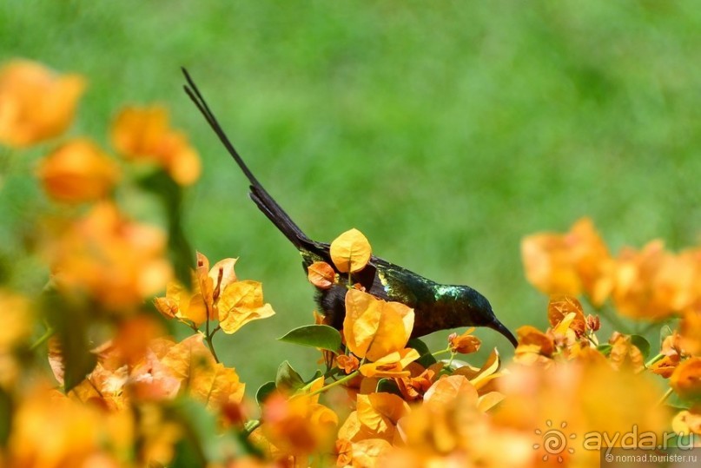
- how long the orange bougainvillea flower @ (109, 258) in real life
(Unit: mm) A rough figure will do.
- about 52 millimeters
- Depth of the orange bougainvillea flower @ (109, 258) from the viewer? (Unit: mm) A rough figure will do.
- about 649 millimeters
- Please estimate the real-world length of the green leaf @ (174, 220), taking its longest visible dimension. (Unit: mm) A rough figure will do.
- about 50 millimeters
- What's the camera's distance to the green leaf @ (174, 220)? (Unit: mm) A rough figure will do.
- about 686 millimeters
